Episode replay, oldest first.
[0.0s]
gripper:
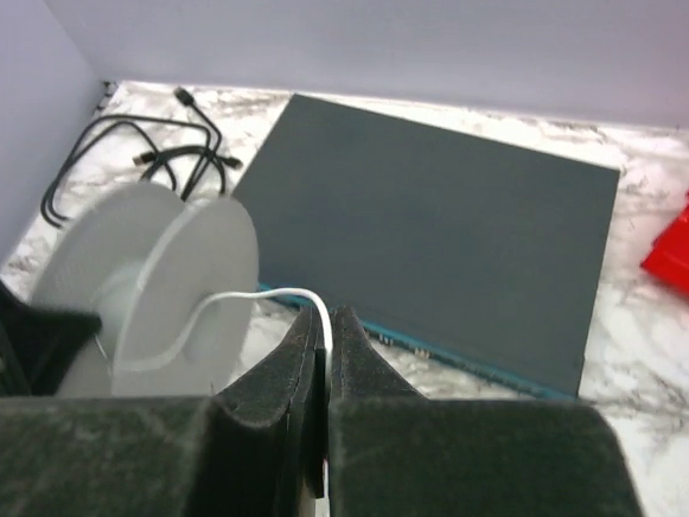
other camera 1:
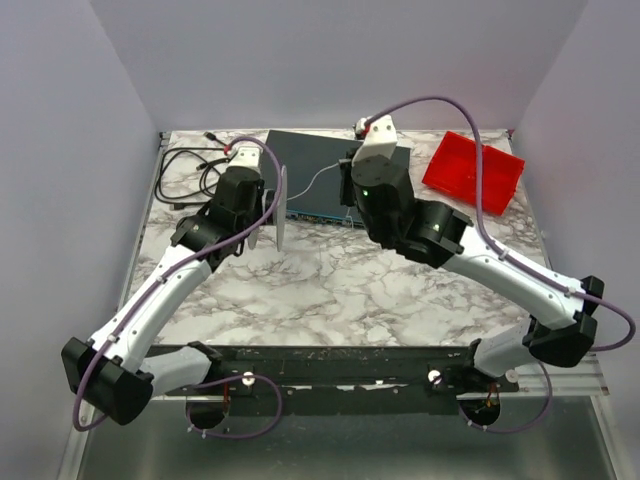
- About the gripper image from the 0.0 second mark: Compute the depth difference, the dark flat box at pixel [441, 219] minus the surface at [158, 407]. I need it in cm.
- 51.2 cm
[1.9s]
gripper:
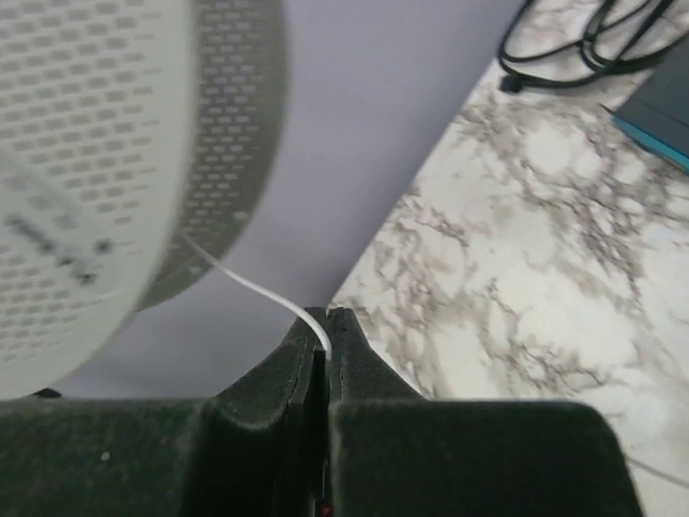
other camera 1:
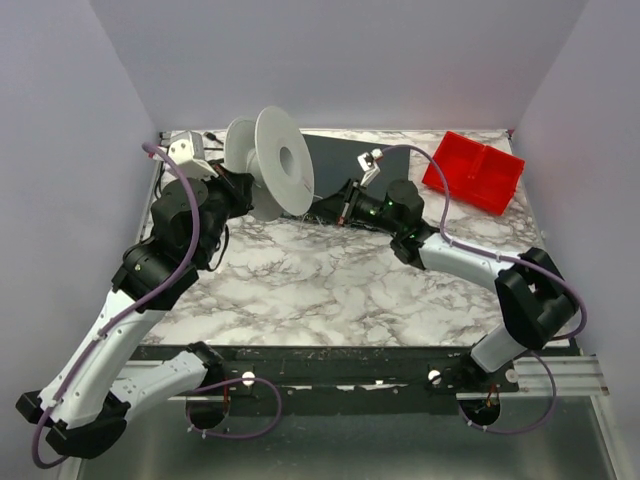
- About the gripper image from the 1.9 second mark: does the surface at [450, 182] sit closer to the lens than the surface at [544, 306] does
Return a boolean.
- false
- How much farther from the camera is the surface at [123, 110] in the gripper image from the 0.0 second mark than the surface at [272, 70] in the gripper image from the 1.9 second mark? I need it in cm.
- 60.3 cm
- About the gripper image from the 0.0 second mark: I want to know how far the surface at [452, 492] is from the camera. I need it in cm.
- 3.0 cm
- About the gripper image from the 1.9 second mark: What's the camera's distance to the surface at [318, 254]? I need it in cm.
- 71.5 cm
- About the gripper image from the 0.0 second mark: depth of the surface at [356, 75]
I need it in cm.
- 68.4 cm
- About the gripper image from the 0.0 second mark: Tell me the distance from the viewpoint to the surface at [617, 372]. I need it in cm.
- 48.5 cm
